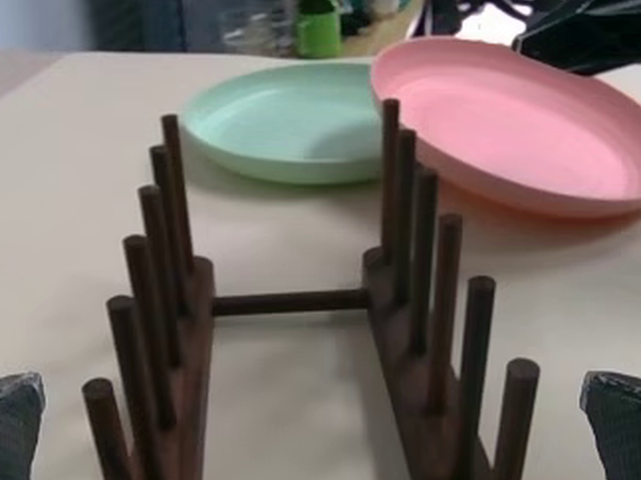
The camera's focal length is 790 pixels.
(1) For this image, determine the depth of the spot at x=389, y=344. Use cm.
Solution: 32.1 centimeters
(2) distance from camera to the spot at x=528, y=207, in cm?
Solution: 42.8 centimeters
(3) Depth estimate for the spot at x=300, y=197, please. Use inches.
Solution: 19.1 inches
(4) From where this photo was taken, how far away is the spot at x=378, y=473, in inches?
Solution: 10.9 inches
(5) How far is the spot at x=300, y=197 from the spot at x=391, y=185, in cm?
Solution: 13.3 centimeters
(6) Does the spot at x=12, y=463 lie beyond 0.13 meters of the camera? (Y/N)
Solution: N
